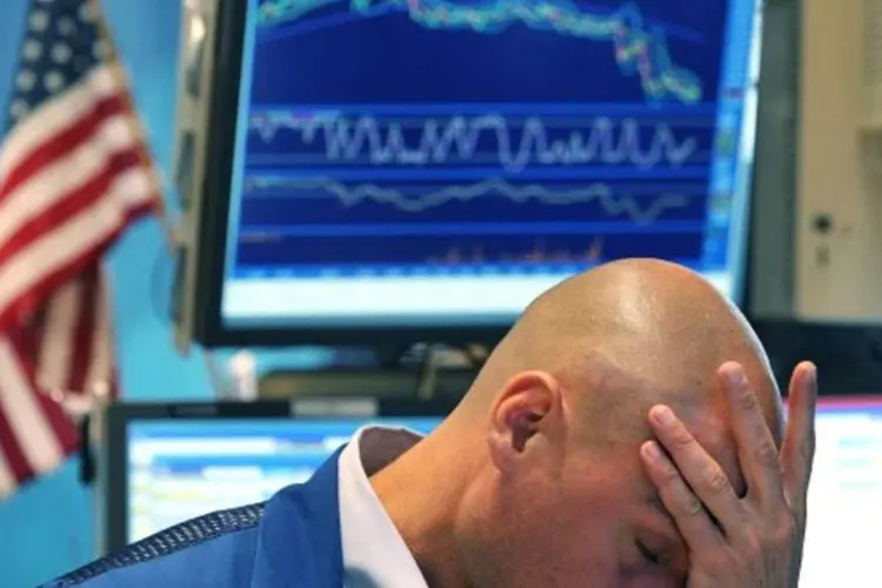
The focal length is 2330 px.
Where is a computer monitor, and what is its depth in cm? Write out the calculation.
Position in the image: (226, 454)
Edges: (104, 485), (449, 407)
Span in pixels = √((449 - 104)² + (485 - 407)²) = 354 px
Actual span ≈ 27.0 cm
Depth = focal length · actual span / span in pixels = 2330 · 27.0 / 354 = 177.7 cm
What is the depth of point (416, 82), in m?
1.863
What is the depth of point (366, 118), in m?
1.862
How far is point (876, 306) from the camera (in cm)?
189.1
